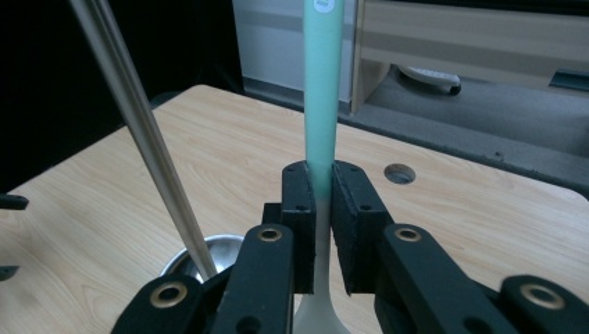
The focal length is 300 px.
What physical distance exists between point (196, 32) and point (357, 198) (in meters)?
1.694

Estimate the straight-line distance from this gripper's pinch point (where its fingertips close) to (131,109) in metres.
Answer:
0.146

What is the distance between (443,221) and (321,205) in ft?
1.196

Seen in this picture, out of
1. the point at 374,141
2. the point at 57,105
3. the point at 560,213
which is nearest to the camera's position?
the point at 560,213

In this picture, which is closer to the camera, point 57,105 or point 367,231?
point 367,231

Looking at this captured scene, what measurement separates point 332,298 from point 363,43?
1387 millimetres

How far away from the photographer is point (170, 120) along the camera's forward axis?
0.652 metres

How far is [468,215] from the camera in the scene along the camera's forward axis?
1.376ft

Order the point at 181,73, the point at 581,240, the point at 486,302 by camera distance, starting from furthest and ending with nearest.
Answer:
1. the point at 181,73
2. the point at 581,240
3. the point at 486,302

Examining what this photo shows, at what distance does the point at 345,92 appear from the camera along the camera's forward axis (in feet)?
5.460

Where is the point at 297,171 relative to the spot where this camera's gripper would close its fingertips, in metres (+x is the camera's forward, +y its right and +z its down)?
(-0.015, -0.008, -0.005)

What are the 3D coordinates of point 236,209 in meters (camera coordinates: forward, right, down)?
(0.453, -0.086, 0.064)

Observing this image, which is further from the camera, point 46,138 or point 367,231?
point 46,138

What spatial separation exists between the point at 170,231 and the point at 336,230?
15.47 inches

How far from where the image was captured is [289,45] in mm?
1678

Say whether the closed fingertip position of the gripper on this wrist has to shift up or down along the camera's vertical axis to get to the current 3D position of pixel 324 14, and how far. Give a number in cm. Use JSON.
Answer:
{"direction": "up", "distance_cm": 4.4}

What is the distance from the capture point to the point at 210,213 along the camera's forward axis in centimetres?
45.0

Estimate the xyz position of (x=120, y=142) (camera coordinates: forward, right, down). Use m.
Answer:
(0.599, -0.346, -0.048)

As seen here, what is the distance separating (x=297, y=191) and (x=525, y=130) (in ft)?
6.084

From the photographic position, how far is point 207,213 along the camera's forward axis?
450 mm

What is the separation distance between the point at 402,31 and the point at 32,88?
154.0 centimetres

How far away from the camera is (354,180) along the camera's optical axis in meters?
0.092

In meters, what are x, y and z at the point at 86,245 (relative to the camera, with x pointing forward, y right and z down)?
(0.420, -0.290, 0.111)

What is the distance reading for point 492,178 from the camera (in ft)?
1.533

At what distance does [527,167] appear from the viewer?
1.319 m

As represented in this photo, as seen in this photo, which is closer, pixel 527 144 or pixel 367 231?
pixel 367 231

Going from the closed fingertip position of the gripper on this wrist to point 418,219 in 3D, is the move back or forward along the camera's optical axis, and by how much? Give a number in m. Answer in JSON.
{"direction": "forward", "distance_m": 0.306}
